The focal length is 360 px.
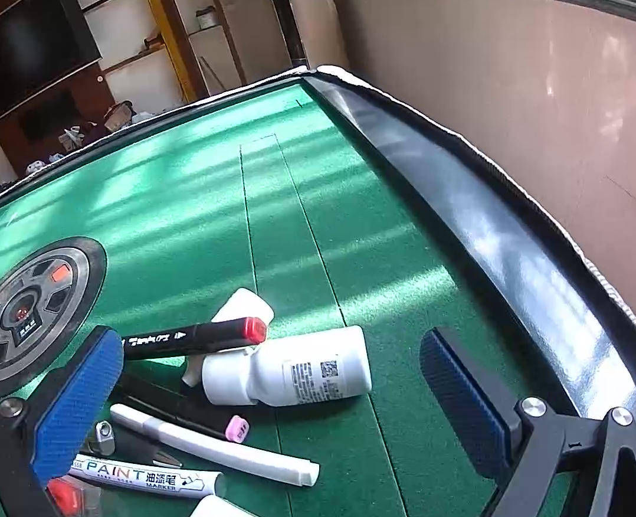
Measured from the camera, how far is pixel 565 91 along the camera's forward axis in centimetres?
69.7

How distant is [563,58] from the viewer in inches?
25.56

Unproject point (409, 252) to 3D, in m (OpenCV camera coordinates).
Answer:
(0.062, -0.003, 0.241)

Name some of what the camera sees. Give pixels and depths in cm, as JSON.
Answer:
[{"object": "paint pen", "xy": [147, 474], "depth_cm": 14.3}, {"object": "white bottle", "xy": [315, 374], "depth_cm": 15.7}]

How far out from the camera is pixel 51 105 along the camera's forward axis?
1.86m

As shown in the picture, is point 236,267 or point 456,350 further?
point 236,267

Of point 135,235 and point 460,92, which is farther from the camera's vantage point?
point 460,92

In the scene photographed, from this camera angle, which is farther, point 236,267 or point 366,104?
point 366,104

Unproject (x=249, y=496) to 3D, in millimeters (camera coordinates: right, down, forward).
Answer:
(-28, 115, 144)

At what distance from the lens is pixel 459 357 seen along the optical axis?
9.4 cm

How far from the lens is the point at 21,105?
1766 millimetres

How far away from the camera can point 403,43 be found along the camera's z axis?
137.3 centimetres

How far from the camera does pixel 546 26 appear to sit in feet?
2.10

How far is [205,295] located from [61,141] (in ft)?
8.63

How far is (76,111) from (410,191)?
2599 mm

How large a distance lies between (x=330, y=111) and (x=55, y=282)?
1.295ft

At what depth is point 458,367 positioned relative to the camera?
0.09 meters

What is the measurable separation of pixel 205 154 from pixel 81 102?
2285 mm
